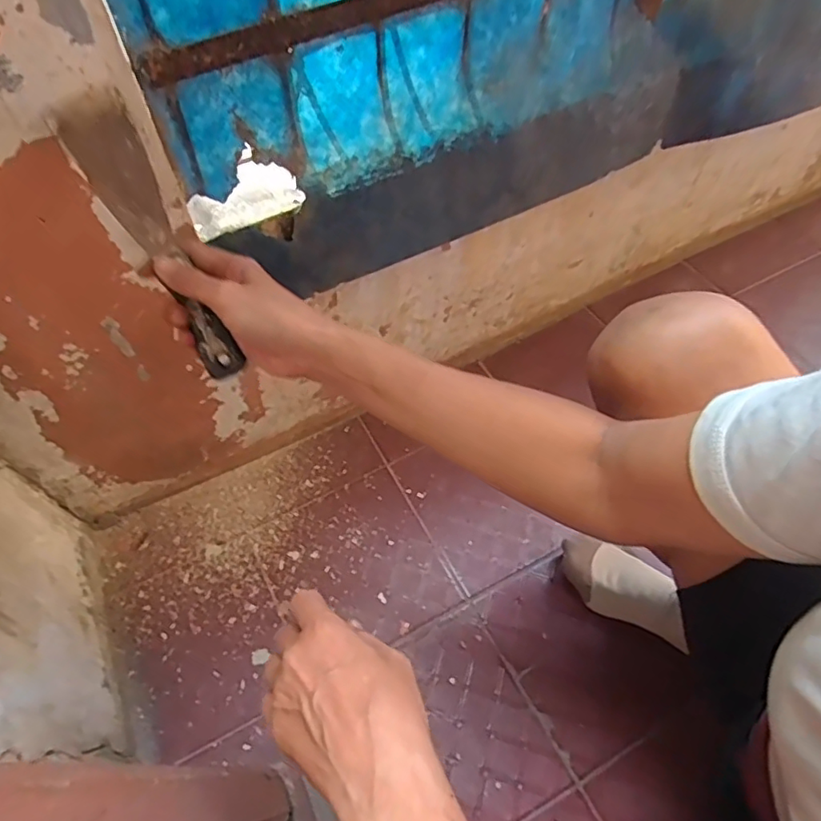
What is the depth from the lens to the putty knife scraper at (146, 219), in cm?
40.0
